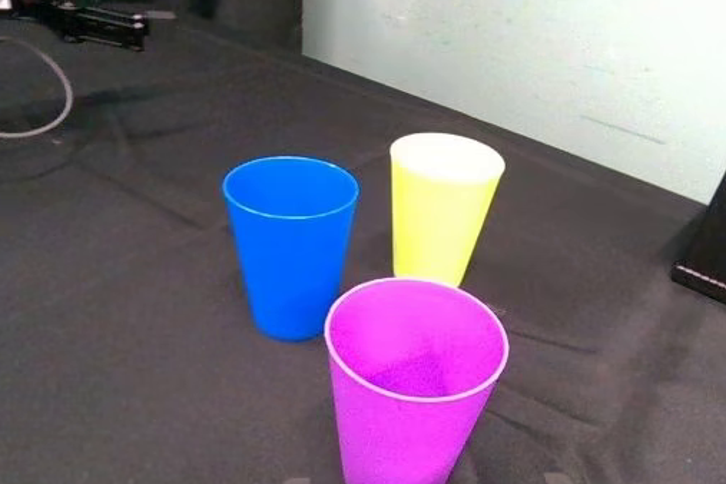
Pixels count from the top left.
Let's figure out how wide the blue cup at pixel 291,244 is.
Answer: 5.4 cm
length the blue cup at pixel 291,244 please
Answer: 9.4 cm
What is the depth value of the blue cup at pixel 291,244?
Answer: 25.4 cm
